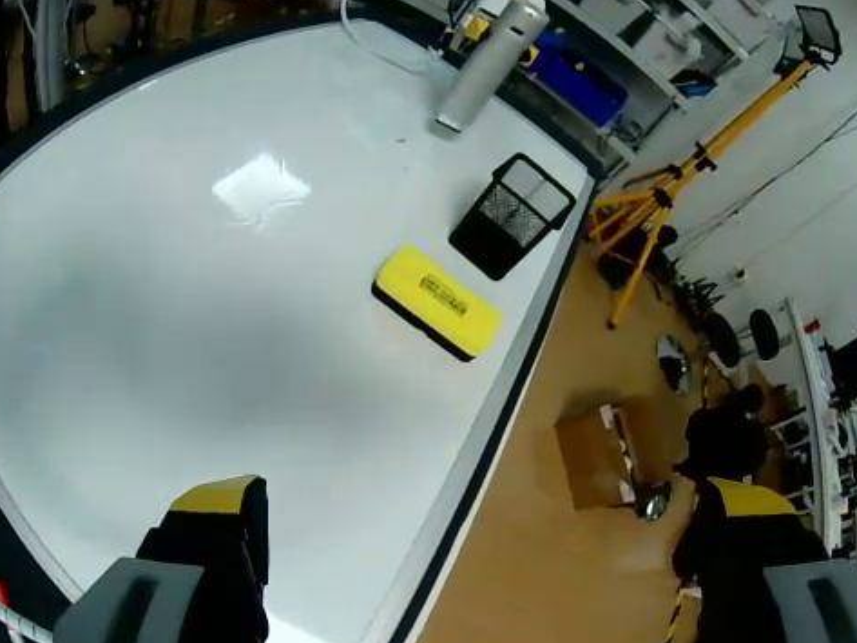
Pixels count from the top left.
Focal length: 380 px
Q1. The eraser at (437,301) — real length? Roughly is fine.
A1. 11cm

Q2. How distant is the eraser at (437,301) from the probe at (479,57)? Roughly is fine.
A2. 29cm

Q3. what depth is the eraser at (437,301) at
Roughly is fine.
A3. 31cm

